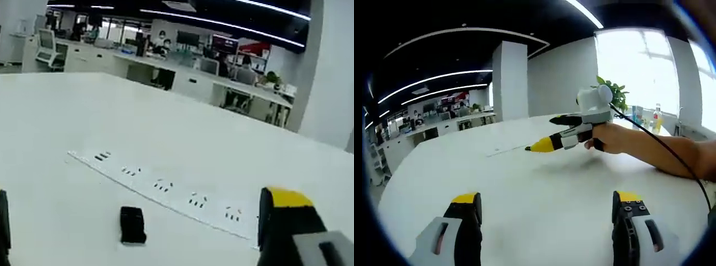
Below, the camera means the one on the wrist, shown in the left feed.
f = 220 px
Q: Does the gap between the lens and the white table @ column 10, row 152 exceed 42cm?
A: no
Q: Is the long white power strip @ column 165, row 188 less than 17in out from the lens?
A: yes
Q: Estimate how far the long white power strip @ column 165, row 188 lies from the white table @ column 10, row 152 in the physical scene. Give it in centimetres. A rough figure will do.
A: 19cm
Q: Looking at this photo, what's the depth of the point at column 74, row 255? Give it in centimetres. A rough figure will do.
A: 12cm
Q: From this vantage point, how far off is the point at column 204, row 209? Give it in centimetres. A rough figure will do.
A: 22cm
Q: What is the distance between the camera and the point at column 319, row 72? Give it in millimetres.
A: 1897mm
